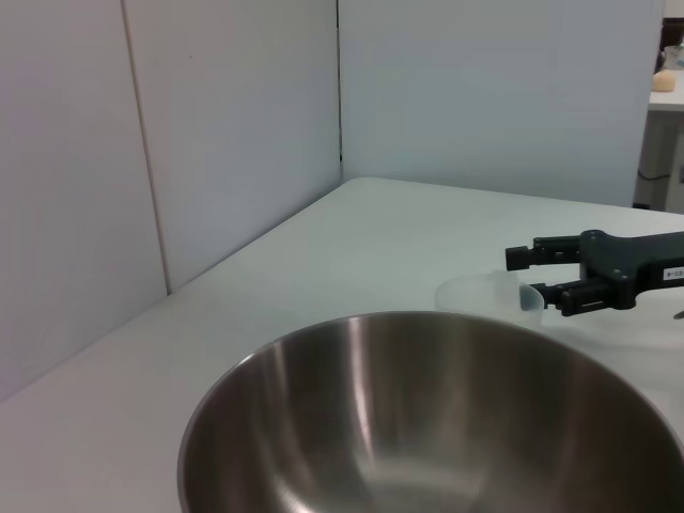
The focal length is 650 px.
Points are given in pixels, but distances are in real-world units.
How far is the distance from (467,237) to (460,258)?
55 millimetres

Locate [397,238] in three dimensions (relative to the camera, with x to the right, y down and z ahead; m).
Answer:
(0.069, -0.023, 0.720)

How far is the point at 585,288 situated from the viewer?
47.1cm

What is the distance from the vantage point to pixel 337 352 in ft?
1.270

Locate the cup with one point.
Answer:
[486, 292]

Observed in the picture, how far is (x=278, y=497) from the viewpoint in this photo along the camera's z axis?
350 mm

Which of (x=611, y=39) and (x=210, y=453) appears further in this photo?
(x=611, y=39)

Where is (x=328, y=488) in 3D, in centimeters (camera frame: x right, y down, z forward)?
(-0.4, 13.1, 37.1)

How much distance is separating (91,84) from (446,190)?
19.37 inches

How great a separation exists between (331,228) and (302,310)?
19.4cm

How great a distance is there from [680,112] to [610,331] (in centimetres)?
129.2

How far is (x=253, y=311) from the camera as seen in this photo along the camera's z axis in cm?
58.4

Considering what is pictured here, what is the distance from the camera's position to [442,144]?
87.5cm

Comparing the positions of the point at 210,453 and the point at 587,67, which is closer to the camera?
the point at 210,453

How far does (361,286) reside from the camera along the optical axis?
2.033ft

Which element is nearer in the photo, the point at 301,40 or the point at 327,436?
the point at 327,436

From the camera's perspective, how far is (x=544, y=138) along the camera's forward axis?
83.1 centimetres

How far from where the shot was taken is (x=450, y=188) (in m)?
0.866
